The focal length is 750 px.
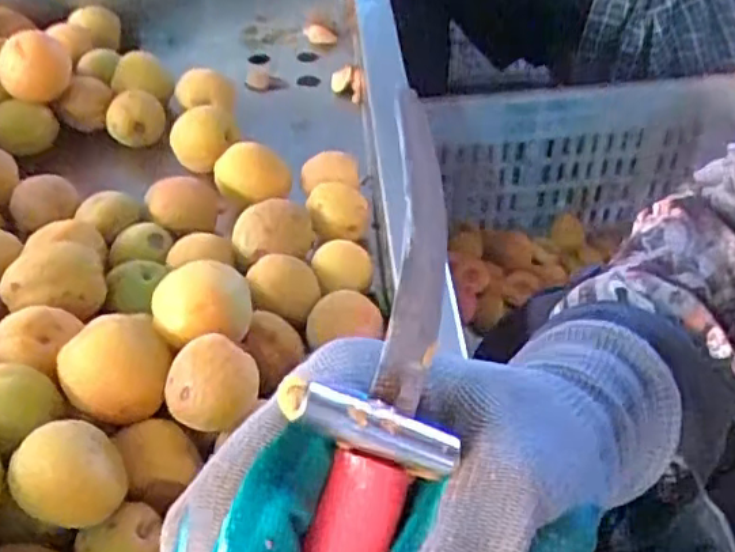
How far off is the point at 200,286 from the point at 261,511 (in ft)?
0.64

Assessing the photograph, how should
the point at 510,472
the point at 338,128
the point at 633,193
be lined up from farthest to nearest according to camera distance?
the point at 633,193, the point at 338,128, the point at 510,472

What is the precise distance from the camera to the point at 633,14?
2.597ft

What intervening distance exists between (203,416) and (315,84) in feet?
1.09

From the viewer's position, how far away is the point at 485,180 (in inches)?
32.34

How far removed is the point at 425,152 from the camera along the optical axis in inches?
29.30

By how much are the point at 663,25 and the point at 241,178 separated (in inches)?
22.69

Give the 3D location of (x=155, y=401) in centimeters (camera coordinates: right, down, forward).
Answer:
(-8.9, 5.3, 31.6)

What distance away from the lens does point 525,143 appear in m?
0.81

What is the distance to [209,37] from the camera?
61.2 cm

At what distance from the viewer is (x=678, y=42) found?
0.85 metres

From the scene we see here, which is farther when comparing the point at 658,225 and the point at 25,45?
the point at 25,45

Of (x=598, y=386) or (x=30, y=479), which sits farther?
(x=30, y=479)

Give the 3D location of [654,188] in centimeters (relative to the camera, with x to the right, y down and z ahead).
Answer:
(34.4, -10.5, 90.7)

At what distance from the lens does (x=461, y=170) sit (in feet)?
2.60

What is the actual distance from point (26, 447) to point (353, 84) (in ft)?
1.21

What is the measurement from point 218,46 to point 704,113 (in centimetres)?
55.9

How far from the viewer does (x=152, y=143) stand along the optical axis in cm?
50.5

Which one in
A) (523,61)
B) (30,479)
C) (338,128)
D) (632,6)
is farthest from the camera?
(523,61)

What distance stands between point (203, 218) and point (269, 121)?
15.0 centimetres

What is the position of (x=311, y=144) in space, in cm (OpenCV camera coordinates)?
(-4.2, -9.8, 56.2)

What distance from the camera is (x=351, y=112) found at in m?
0.55

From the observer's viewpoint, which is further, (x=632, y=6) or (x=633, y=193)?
(x=633, y=193)
